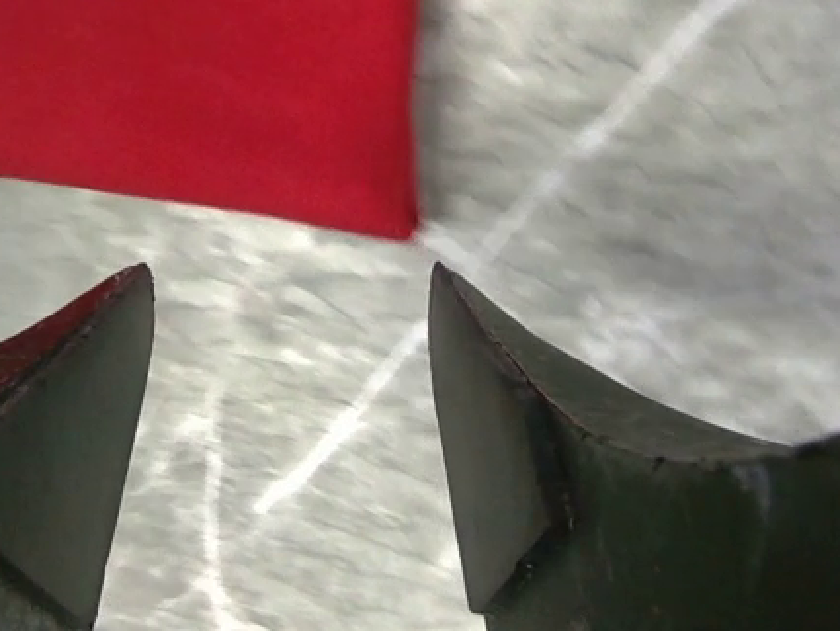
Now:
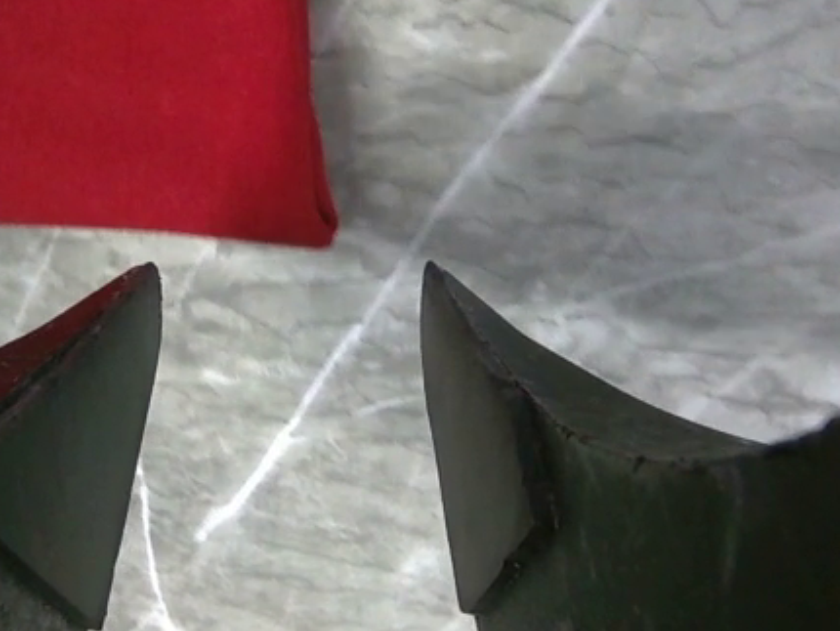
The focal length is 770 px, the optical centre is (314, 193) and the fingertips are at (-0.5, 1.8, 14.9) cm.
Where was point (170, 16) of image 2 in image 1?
[303, 35]
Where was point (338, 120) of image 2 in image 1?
[431, 136]
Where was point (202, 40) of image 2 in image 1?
[325, 56]
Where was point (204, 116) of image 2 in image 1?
[318, 121]
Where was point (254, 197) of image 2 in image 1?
[350, 195]
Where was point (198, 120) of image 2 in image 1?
[312, 124]
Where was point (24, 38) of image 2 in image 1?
[182, 43]
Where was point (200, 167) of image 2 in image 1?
[308, 164]
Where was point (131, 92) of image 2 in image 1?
[262, 96]
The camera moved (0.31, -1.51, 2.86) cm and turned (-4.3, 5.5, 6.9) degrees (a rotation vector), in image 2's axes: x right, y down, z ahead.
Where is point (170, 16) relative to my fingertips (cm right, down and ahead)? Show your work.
In image 1: (303, 35)
Lens distortion: small
Without the rotation = (303, 35) rotated by (4.3, -5.5, -6.9) degrees = (205, -21)
Shift in y = -21 − 16 = -37 px
Pixels from centre = -21 − 193 = -214 px
Depth = (focal length × move down − pixels from centre × move ahead) ÷ shift = (770 × (-1.51) − (-214) × 2.86) ÷ (-37) = (-1162.7 − (-612.04)) ÷ (-37) = -550.66 ÷ (-37) = 14.9 cm
Right of the camera = (x − centre x) × depth ÷ focal length = (170 − 314) × 14.9 ÷ 770 = -2.8 cm
Down from the camera = (y − centre y) × depth ÷ focal length = (16 − 193) × 14.9 ÷ 770 = -3.4 cm
Offset = (right, down, depth) − fingertips = (-2.8, -3.4, 14.9) − (-0.5, 1.8, 14.9) = (-2.3, -5.2, 0.0) cm
Between the fingers? no
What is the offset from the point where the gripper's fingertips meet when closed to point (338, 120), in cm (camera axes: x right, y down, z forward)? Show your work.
In image 1: (431, 136)
Lens distortion: small
Without the rotation = (431, 136) rotated by (4.3, -5.5, -6.9) degrees = (346, 69)
Shift in y = 69 − 120 = -51 px
Pixels from centre = 69 − 193 = -124 px
Depth = (focal length × move down − pixels from centre × move ahead) ÷ shift = (770 × (-1.51) − (-124) × 2.86) ÷ (-51) = (-1162.7 − (-354.64)) ÷ (-51) = -808.06 ÷ (-51) = 15.8 cm
Right of the camera = (x − centre x) × depth ÷ focal length = (338 − 314) × 15.8 ÷ 770 = 0.5 cm
Down from the camera = (y − centre y) × depth ÷ focal length = (120 − 193) × 15.8 ÷ 770 = -1.5 cm
Offset = (right, down, depth) − fingertips = (0.5, -1.5, 15.8) − (-0.5, 1.8, 14.9) = (1.0, -3.3, 0.9) cm
Between the fingers? no
